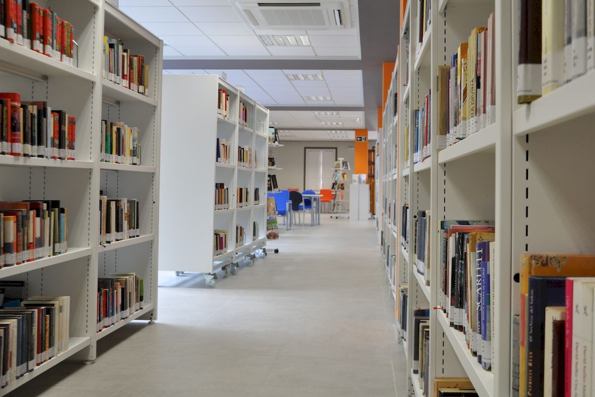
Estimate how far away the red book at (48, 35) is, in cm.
248.6
